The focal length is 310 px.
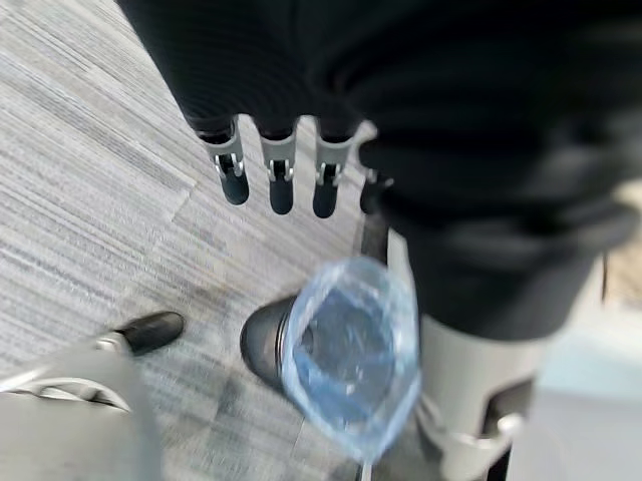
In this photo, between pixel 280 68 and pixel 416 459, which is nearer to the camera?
pixel 280 68

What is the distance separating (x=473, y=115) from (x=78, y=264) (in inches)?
25.37

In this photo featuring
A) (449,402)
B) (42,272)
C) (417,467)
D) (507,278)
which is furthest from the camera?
(417,467)

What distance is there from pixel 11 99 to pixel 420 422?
0.760 metres

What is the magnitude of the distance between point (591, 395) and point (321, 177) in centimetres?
103.7

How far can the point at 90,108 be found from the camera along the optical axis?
561mm

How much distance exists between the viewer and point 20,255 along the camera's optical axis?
1.603 ft

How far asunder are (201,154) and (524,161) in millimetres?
685

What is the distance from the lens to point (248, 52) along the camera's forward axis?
0.067 meters

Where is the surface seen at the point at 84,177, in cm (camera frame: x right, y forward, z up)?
(-42.2, 54.3, 14.1)

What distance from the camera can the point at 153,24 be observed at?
64mm

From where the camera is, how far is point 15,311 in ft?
1.563

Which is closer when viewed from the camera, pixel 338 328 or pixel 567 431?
pixel 338 328

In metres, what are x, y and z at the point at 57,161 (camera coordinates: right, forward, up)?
(-0.457, 0.528, 0.165)

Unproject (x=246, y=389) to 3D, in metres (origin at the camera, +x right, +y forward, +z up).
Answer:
(-0.163, 0.624, -0.259)

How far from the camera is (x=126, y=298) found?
54.8cm

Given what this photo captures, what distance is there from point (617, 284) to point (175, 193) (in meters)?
0.820

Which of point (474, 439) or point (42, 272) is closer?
point (474, 439)

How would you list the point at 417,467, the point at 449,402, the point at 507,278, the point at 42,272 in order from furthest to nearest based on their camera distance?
the point at 417,467 > the point at 42,272 > the point at 449,402 > the point at 507,278

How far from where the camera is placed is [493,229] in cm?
5.7

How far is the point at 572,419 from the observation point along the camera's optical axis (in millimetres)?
829

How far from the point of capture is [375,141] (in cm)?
6.9
